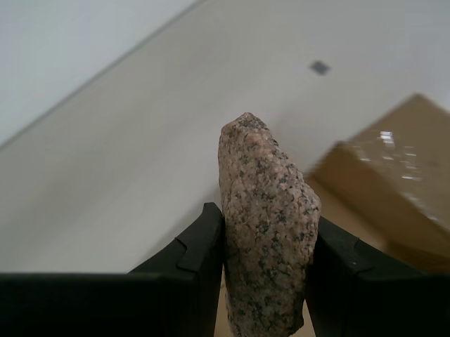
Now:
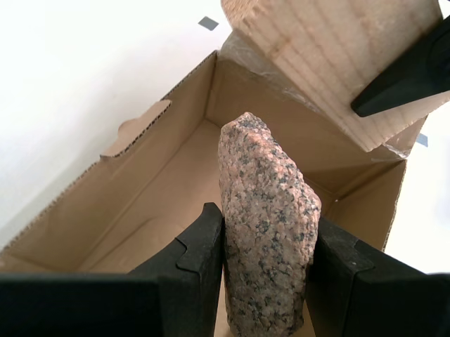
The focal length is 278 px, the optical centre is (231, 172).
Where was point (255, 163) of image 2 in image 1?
moved
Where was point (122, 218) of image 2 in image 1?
hidden
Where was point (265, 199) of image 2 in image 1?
moved
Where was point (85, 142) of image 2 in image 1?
[210, 179]
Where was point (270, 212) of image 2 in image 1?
moved
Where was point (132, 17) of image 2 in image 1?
[256, 58]
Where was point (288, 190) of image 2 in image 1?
moved
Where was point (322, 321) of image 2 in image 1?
on the gripper
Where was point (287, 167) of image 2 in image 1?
moved
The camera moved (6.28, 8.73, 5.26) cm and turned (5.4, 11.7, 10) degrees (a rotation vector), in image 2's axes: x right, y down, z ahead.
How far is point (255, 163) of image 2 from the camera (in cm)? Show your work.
Match in image 1: it moved, so can't triangulate
Estimated depth ~ 8.1 cm
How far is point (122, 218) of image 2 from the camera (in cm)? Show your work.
Match in image 1: hidden, so can't triangulate
Estimated depth ~ 25.2 cm
